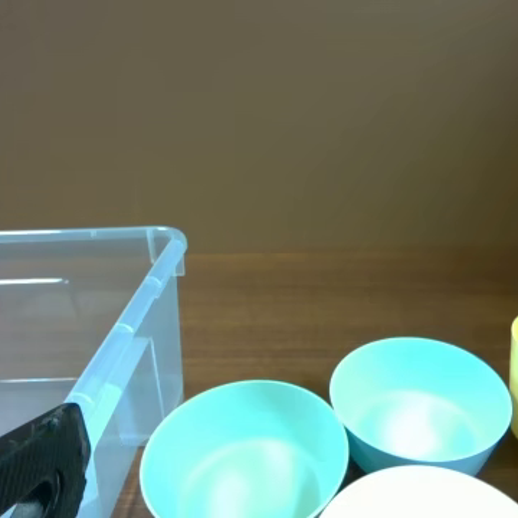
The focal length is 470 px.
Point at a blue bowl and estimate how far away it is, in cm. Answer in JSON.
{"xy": [420, 400], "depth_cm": 36.6}
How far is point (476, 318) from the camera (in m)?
0.483
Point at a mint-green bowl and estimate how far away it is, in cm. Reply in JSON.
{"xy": [245, 458], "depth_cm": 31.7}
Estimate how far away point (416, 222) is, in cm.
63.5
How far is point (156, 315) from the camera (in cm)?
27.0
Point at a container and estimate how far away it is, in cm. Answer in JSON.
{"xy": [25, 318], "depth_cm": 36.5}
